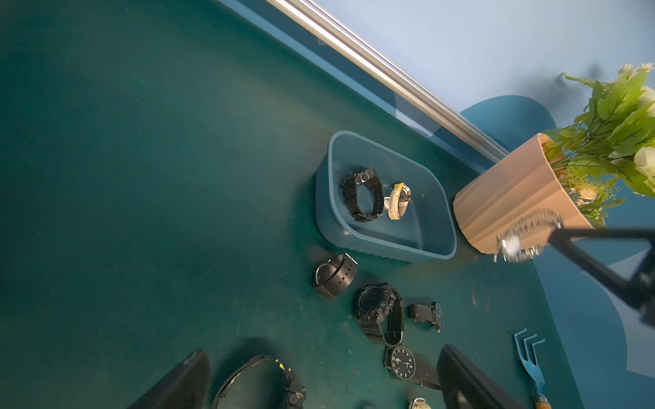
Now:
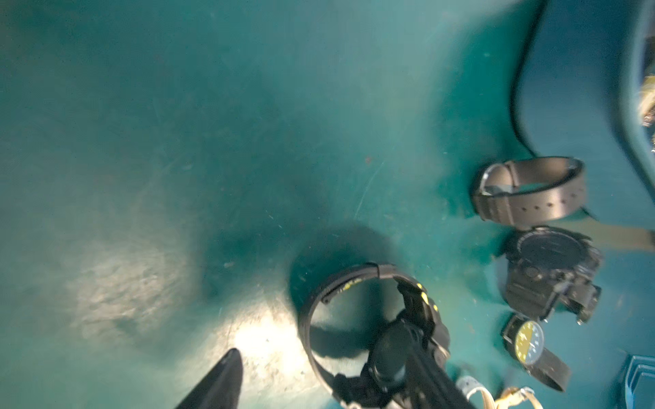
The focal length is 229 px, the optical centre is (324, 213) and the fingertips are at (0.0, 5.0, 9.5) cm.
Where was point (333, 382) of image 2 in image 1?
out of view
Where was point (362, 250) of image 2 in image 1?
[249, 353]
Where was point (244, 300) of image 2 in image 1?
out of view
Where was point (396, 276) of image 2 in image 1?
[263, 361]
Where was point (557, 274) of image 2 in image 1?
[374, 313]
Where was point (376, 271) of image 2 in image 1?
[249, 363]
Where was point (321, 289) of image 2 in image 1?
[220, 389]
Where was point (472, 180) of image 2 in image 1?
[311, 278]
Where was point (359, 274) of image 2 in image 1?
[239, 370]
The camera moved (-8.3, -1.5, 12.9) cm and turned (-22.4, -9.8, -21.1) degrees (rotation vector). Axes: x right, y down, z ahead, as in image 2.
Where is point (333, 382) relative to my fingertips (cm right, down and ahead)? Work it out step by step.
Same point in image 1: out of view, so can't triangulate
Depth ≈ 12.8 cm
Right of the camera ≈ 0.5 cm
Down from the camera ≈ 8.9 cm
Offset = (right, down, depth) - fingertips = (0.5, 8.9, 12.8) - (0.0, 5.0, 9.5) = (0.5, 3.9, 3.3) cm
Between the fingers? no
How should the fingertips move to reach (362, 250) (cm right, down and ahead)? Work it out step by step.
Same point in image 1: (249, 353)
Lens distortion: small
With the camera's turn undone = (249, 353) rotated by (22.4, 9.8, 21.1) degrees = (273, 225)
Disparity in x = 273 - 362 = -89 px
Pixels from centre = 273 - 324 = -51 px
Depth = (focal length × move right - pixels from centre × move ahead) / disparity = (229 × (-8.3) - (-51) × 12.9) / (-89) = (-1900.7 - (-657.9)) / (-89) = -1242.8 / (-89) = 14.0 cm
Right of the camera = (x - centre x) × depth / focal length = (362 - 324) × 14.0 / 229 = 2.3 cm
Down from the camera = (y - centre y) × depth / focal length = (250 - 213) × 14.0 / 229 = 2.3 cm
Offset = (right, down, depth) - fingertips = (2.3, 2.3, 14.0) - (0.0, 5.0, 9.5) = (2.3, -2.7, 4.5) cm
Between the fingers? no
